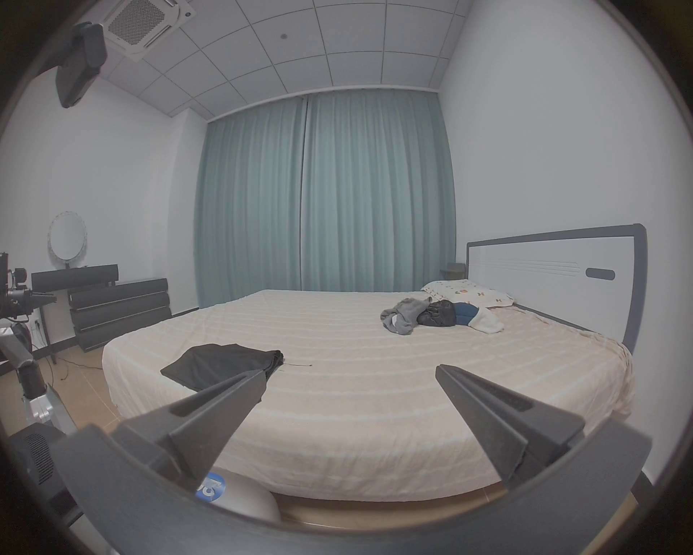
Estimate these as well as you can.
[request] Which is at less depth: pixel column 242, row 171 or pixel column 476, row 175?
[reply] pixel column 476, row 175
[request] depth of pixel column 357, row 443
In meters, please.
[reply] 0.26
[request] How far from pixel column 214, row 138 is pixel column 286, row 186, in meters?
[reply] 1.59
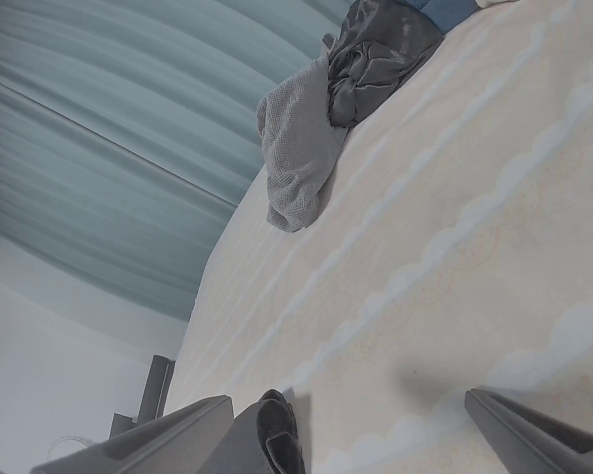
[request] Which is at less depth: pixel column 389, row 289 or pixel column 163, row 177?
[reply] pixel column 389, row 289
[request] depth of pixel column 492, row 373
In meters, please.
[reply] 0.07
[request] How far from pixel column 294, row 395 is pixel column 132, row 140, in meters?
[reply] 1.79
